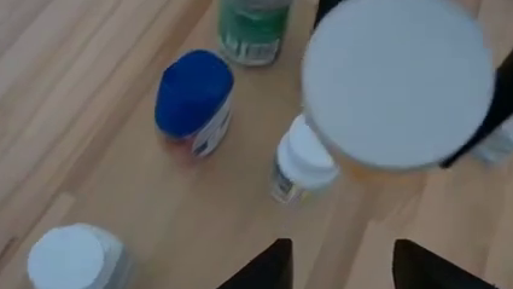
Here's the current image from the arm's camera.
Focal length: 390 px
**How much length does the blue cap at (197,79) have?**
6 centimeters

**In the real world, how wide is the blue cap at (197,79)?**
4 centimeters

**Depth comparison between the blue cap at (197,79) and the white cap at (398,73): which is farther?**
The blue cap

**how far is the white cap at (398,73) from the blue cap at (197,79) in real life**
20 centimeters

